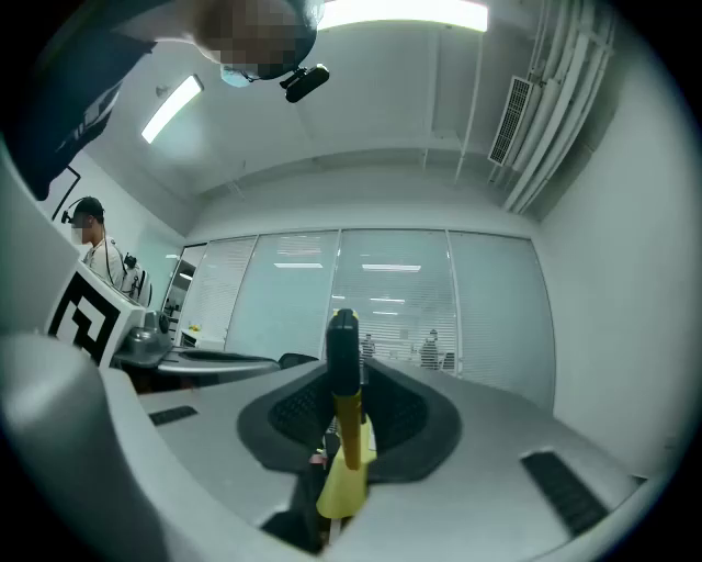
Query: How far does the spot at [323, 231] sit from the spot at [270, 158] in m? A rough figure will do.
Result: 1.5
Query: How far does the spot at [391, 136] sit from the spot at [223, 239] in m? A rough figure will do.
Result: 2.6
Query: How far does the spot at [475, 356] sit from the spot at [450, 341] in m? A rough figure will do.
Result: 0.2
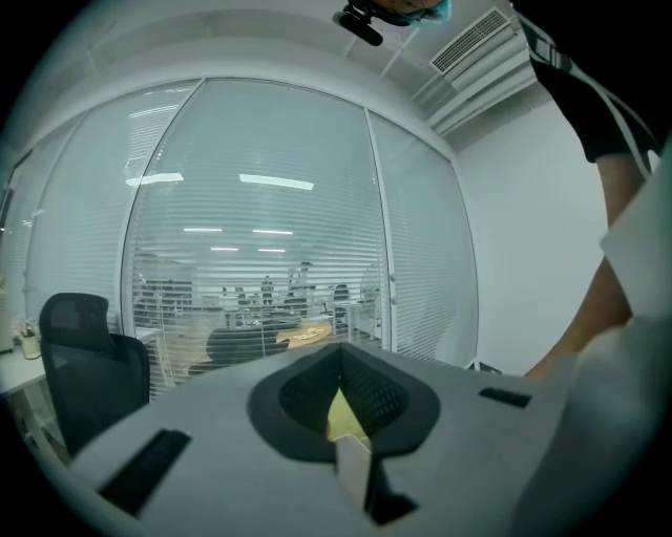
Query: How far does the spot at [324, 340] sit from the spot at [227, 308] in m? A rough figure will do.
Result: 0.4
Query: How far does the spot at [384, 317] sit from the spot at [344, 260] in m? A rough figure will do.
Result: 0.3
Query: How far does the spot at [290, 264] sit from the spot at [433, 134] in m? A rough figure will do.
Result: 1.9
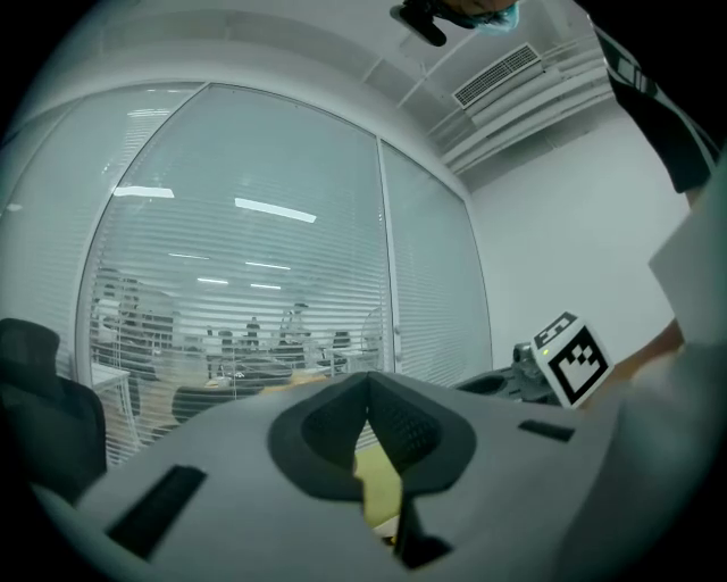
Query: How far does the spot at [358, 222] sit from the spot at [219, 400] in m? A rough figure will do.
Result: 0.7
Query: How far does the spot at [445, 376] sit from the spot at [520, 326] in m? A rough figure will do.
Result: 0.8
Query: How far does the spot at [439, 375] sit from the spot at [399, 131] in m? A rough figure will do.
Result: 1.8
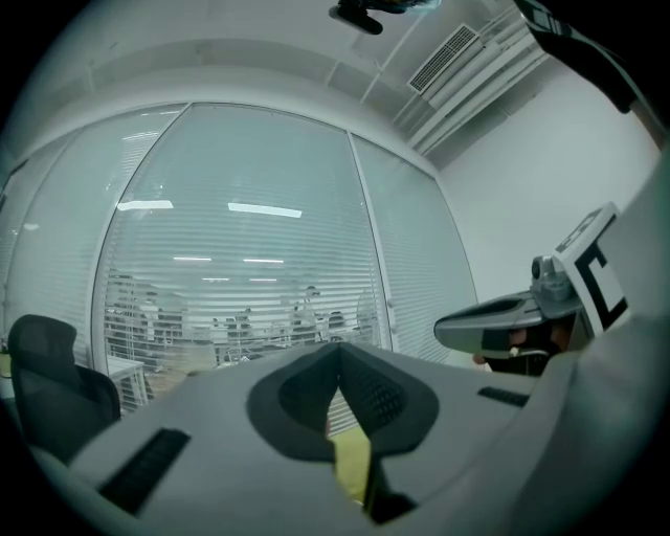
Query: How far does the spot at [316, 277] sit from the spot at [332, 307] in m? A rough figure will do.
Result: 0.1
Query: How far does the spot at [481, 232] sit from the spot at [200, 309] in m? A rough figure will do.
Result: 1.9
Query: How far does the spot at [371, 186] sit from the spot at [384, 311] in m? A rough figure will do.
Result: 0.6
